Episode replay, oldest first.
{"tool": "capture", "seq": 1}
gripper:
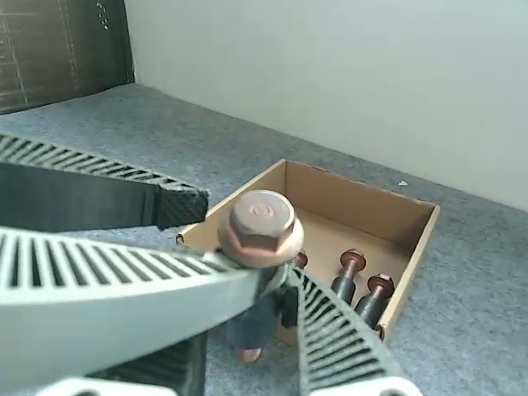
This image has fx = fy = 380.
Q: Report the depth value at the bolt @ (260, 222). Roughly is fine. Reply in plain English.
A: About 9 cm.
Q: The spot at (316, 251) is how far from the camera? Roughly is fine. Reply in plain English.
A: Its depth is about 34 cm.
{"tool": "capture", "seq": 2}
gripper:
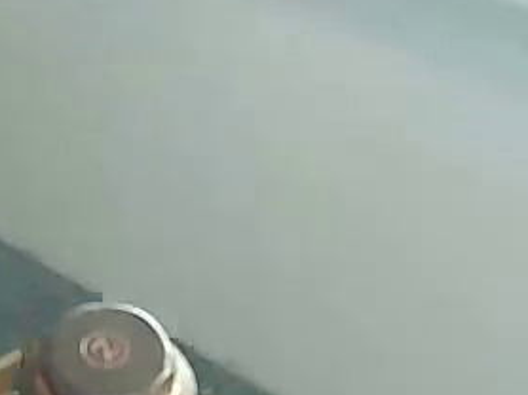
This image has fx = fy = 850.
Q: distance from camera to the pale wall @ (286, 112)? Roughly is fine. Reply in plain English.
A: 45 cm, roughly.
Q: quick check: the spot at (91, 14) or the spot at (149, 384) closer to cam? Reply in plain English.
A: Looks like the spot at (149, 384).
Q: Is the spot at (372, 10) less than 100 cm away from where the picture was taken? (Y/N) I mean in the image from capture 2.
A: Y
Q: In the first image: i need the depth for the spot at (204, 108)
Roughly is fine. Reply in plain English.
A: The camera is 67 cm from the spot at (204, 108).
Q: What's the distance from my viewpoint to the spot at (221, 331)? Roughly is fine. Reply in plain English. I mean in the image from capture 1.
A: Close to 26 cm.
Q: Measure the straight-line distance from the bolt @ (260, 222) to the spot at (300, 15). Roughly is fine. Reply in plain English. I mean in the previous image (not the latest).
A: ~45 cm
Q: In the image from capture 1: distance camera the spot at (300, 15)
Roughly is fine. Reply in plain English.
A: It's 47 cm away.
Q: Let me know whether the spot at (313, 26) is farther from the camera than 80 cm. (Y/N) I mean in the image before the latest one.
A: N
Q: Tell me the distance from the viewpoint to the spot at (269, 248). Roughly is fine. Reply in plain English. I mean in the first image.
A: Maybe 9 cm.
